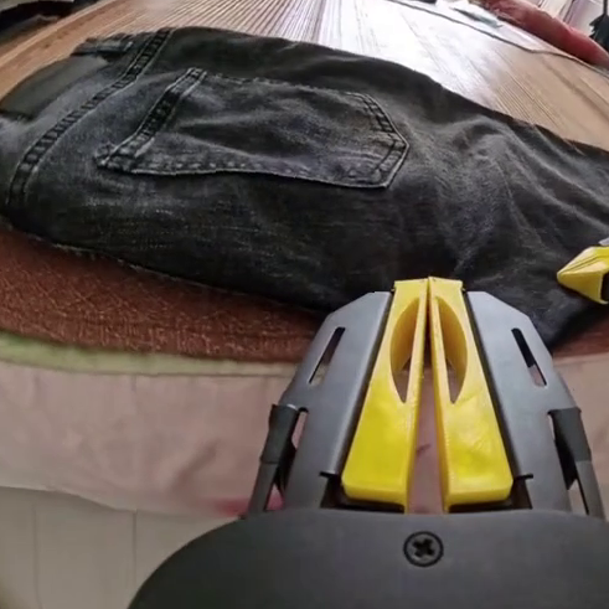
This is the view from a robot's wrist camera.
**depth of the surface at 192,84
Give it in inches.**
The depth is 14.7 in.

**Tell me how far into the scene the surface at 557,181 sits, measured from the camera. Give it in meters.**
The depth is 0.413 m.

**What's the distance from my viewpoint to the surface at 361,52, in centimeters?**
I'd say 65.3 cm.

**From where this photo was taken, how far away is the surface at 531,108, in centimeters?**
Around 65.4 cm.

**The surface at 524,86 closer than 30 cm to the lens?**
no

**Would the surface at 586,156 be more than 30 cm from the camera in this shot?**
yes

